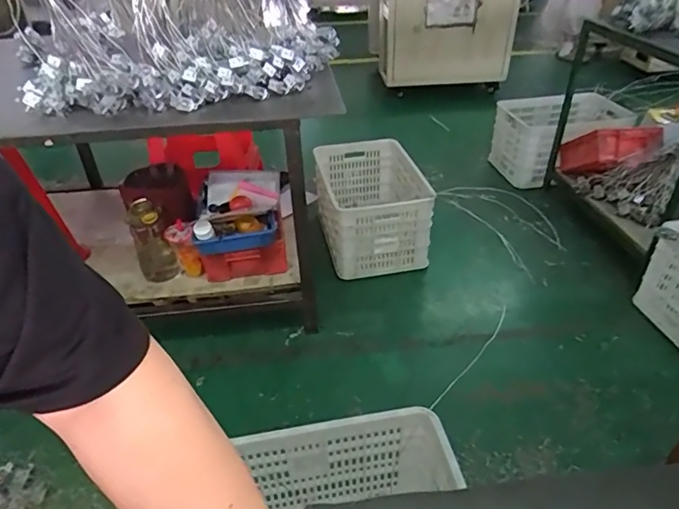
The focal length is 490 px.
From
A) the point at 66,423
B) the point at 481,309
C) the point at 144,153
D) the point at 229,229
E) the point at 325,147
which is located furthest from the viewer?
the point at 144,153

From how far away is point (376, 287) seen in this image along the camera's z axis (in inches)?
65.86

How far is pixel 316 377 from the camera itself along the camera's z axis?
1435 millimetres

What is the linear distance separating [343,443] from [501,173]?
165.0cm

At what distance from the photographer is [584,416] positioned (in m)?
1.267

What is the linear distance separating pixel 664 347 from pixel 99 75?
1.668 metres

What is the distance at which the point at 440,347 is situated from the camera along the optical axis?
4.684 feet

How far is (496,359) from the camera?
145.3 centimetres

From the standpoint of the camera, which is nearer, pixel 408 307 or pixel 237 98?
pixel 237 98

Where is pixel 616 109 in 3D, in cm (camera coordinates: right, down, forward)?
(125.4, -65.7, 220.3)

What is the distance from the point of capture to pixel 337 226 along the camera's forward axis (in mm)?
1666

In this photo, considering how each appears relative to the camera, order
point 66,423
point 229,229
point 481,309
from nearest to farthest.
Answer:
point 66,423 → point 229,229 → point 481,309

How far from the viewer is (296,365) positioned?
1463mm

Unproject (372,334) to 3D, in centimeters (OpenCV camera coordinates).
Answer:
(10.2, 24.5, 149.3)

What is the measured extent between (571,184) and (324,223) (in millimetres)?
1064

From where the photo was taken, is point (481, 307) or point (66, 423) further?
point (481, 307)

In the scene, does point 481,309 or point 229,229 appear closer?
point 229,229

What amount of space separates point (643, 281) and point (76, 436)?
165.3 cm

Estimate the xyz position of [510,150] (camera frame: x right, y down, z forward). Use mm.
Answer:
(774, -471, 2204)

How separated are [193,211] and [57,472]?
2.609 ft

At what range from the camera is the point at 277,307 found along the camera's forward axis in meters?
1.499

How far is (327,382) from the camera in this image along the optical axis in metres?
1.424

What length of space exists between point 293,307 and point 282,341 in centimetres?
11.3
